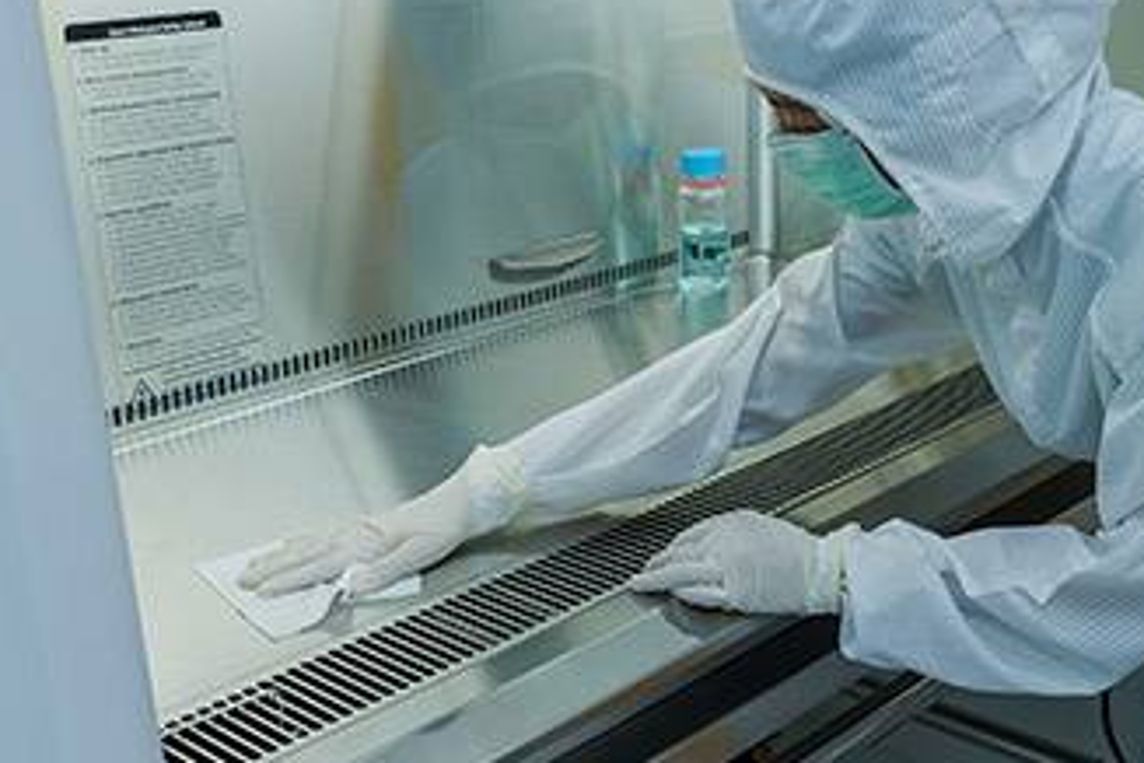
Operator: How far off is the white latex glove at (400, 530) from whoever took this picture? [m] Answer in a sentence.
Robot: That's 1.8 m.
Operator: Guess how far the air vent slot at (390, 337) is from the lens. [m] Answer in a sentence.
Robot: The depth is 2.2 m.
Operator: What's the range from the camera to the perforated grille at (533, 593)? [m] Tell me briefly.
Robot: Looks like 1.8 m.
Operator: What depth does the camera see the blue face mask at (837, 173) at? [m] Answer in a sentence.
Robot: The blue face mask at (837, 173) sits about 1.7 m away.
